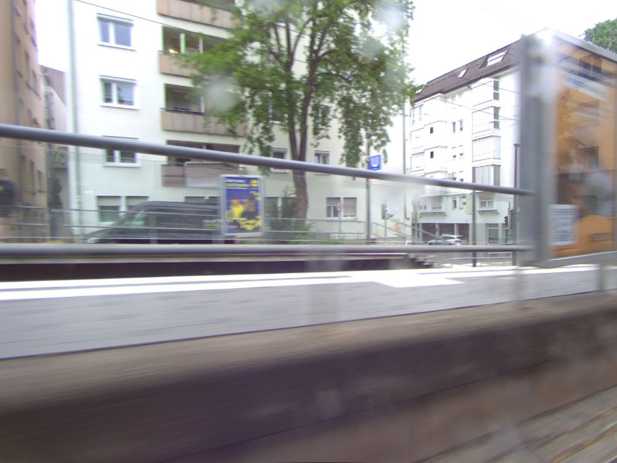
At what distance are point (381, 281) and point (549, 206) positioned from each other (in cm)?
161

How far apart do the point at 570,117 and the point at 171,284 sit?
12.2ft

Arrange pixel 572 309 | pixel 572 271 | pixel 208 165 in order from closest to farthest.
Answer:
pixel 572 309, pixel 572 271, pixel 208 165

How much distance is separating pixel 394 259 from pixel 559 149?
1083 cm

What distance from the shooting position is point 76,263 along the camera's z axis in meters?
9.28

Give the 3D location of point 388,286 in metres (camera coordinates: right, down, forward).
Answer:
(0.74, 0.49, 3.51)

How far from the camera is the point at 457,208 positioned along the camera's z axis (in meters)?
41.8

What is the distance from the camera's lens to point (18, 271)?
8.81 metres

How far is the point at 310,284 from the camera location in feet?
10.8

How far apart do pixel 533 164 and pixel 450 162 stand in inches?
1671

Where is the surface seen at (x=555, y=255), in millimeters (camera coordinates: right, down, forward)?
(2062, 193, 3095)

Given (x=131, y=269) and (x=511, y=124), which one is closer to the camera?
(x=511, y=124)

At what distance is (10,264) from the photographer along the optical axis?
28.5 feet

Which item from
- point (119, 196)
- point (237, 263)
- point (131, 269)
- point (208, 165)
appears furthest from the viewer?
point (208, 165)

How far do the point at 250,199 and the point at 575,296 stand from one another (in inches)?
404

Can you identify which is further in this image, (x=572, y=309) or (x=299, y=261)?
(x=299, y=261)

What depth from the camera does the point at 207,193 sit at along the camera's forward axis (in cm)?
2086

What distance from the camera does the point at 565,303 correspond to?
296cm

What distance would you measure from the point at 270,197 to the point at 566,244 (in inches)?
790

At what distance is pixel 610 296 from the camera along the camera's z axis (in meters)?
3.39

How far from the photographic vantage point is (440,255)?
47.3 ft

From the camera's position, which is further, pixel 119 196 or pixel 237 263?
pixel 119 196

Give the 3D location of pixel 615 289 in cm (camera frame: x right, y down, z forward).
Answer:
(303, 55, 363)
